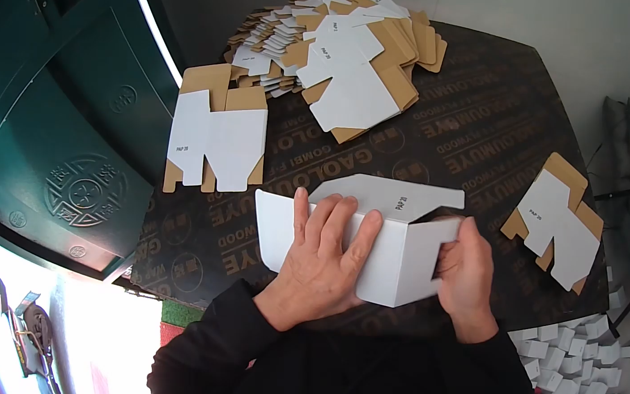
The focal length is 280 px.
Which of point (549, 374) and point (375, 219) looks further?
point (549, 374)

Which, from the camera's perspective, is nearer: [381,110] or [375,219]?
[375,219]

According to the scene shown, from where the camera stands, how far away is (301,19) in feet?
1.589

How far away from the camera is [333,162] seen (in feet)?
1.492

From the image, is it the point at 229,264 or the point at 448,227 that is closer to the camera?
the point at 448,227

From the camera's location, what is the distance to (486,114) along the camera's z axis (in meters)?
0.472

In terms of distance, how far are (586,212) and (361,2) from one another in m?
0.667

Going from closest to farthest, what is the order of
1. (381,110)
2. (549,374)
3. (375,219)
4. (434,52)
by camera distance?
(375,219) → (381,110) → (434,52) → (549,374)

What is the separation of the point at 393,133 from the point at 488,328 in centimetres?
35.6

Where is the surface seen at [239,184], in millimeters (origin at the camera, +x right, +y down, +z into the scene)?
(-127, -20, 447)

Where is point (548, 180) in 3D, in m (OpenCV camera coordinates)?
(0.446, -0.029, 0.391)

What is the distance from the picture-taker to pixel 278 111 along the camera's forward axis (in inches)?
20.06

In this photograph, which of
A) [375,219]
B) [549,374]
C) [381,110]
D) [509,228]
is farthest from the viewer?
[549,374]

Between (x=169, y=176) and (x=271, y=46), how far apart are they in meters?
0.318

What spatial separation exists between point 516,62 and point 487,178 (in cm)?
43.3

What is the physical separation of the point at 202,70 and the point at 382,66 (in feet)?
1.176

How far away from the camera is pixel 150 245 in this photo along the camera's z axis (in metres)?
0.418

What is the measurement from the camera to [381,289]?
0.949 feet

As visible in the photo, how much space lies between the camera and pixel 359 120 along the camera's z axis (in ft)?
1.488

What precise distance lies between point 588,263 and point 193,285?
2.229 ft

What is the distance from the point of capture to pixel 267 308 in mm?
288

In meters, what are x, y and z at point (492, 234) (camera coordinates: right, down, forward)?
(0.284, 0.065, 0.377)

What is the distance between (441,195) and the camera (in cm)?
28.9
